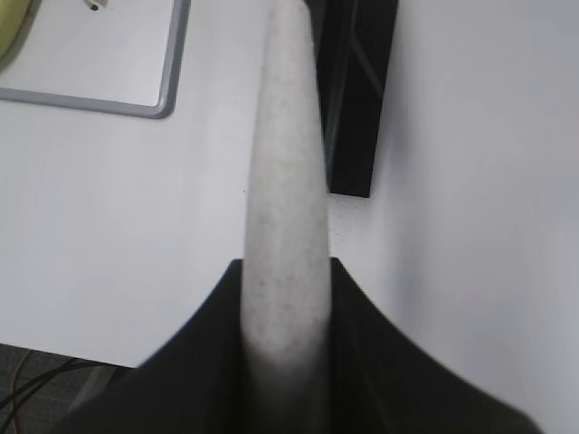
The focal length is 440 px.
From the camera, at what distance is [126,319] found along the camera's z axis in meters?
0.37

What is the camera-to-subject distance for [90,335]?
0.37 meters

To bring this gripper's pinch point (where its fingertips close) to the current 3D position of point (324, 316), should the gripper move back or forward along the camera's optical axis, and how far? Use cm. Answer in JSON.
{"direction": "back", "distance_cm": 3.4}

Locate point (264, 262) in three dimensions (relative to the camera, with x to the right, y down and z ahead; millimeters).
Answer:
(-5, 12, 86)

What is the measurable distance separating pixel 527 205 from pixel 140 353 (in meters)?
0.32

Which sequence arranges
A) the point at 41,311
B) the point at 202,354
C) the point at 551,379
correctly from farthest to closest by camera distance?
the point at 41,311
the point at 551,379
the point at 202,354

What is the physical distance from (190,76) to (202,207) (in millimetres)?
107

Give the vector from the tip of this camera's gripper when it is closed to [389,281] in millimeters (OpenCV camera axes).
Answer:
(77, 37, 222)

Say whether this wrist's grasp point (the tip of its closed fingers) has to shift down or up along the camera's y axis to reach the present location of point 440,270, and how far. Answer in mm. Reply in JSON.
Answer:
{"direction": "down", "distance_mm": 28}

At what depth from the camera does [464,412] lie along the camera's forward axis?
5.8 centimetres

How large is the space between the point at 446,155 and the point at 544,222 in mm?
86

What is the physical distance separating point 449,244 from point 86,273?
11.51 inches

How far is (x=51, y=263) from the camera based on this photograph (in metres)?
0.37

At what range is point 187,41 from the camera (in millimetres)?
363

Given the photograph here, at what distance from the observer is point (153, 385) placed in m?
0.07

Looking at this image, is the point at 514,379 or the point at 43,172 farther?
the point at 43,172

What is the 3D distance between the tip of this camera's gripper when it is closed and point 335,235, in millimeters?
230

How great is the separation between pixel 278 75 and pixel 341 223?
25.8 centimetres

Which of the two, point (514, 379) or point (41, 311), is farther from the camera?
point (41, 311)

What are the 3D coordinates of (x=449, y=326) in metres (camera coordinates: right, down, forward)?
(0.119, 0.096, 0.338)

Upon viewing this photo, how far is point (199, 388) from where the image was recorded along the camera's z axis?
0.07 metres

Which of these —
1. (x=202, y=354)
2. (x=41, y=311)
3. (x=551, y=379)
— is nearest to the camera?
(x=202, y=354)

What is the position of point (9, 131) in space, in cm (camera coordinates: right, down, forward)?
(-23.8, -5.8, 37.8)

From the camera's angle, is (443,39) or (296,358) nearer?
(296,358)

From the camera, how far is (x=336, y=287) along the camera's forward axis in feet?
0.32

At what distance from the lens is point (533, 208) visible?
33.2cm

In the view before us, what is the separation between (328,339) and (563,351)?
0.32 metres
